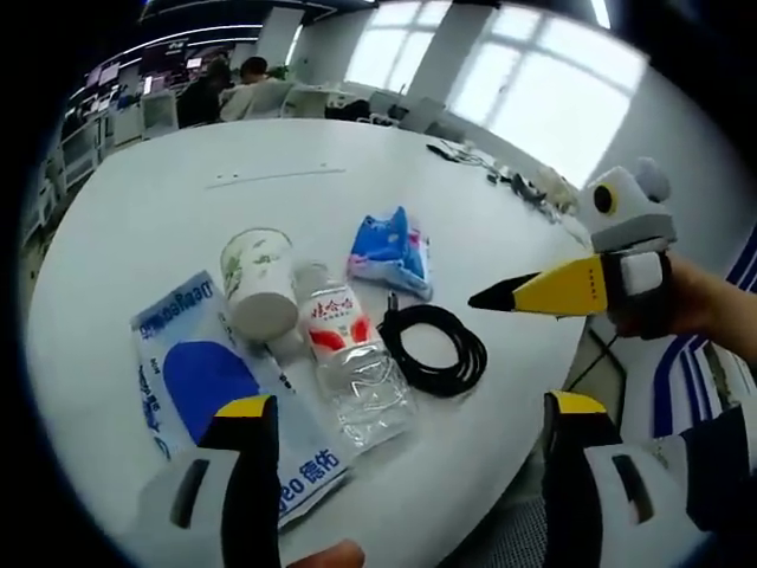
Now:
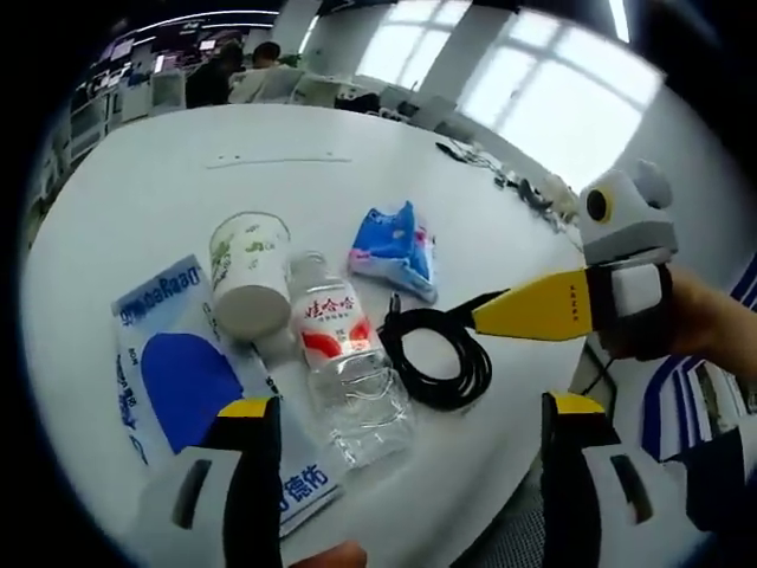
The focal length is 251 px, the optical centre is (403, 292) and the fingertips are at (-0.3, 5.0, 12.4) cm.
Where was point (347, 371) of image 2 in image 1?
[351, 362]
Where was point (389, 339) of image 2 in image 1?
[389, 333]
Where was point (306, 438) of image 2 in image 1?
[318, 426]
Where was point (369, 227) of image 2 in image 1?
[365, 234]
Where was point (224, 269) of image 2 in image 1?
[236, 281]
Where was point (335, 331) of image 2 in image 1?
[338, 328]
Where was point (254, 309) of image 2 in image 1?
[266, 314]
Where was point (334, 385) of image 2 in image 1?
[340, 376]
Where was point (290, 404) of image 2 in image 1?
[302, 397]
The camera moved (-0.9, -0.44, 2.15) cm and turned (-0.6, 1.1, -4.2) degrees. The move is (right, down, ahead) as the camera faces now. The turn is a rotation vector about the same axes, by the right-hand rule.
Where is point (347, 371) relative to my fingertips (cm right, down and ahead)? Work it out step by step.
In image 1: (351, 362)
Lens distortion: small
Without the rotation = (351, 362) rotated by (0.6, -1.1, 4.2) degrees = (341, 355)
Disparity in y = 355 - 371 = -16 px
Pixels from centre = 355 - 292 = 63 px
Depth = (focal length * move down - pixels from centre * move ahead) / disparity = (251 * (-0.44) - 63 * 2.15) / (-16) = (-110.44 - 135.45) / (-16) = -245.89 / (-16) = 15.4 cm
Right of the camera: about -3.6 cm
Down from the camera: about 5.1 cm
From the fingertips = (right, down, depth) - fingertips = (-3.6, 5.1, 15.4) - (-0.3, 5.0, 12.4) = (-3.3, 0.1, 3.0) cm
Is that point where the fingertips would close? no
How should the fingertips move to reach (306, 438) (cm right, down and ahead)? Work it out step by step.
In image 1: (318, 426)
Lens distortion: too large to triangulate
Depth: about 13.6 cm
Right of the camera: about -6.4 cm
Down from the camera: about 9.6 cm
From the fingertips = (right, down, depth) - fingertips = (-6.4, 9.6, 13.6) - (-0.3, 5.0, 12.4) = (-6.1, 4.6, 1.2) cm
Is that point where the fingertips would close? no
